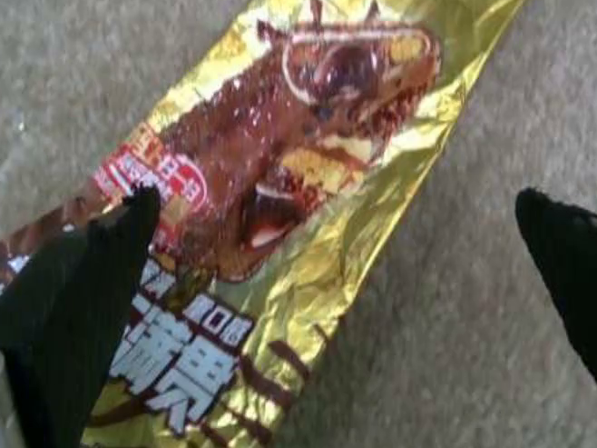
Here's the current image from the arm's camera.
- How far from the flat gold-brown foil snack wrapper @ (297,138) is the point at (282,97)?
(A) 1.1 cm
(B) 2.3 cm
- (A)
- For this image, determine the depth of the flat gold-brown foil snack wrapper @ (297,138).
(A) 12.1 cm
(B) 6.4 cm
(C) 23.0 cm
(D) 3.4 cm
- (A)
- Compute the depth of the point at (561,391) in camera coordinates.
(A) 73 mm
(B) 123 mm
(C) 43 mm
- (B)
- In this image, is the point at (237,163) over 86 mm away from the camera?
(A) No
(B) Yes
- (B)
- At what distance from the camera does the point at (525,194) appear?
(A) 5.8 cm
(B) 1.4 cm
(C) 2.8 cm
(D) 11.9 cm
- (D)
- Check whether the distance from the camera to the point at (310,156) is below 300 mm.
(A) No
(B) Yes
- (B)
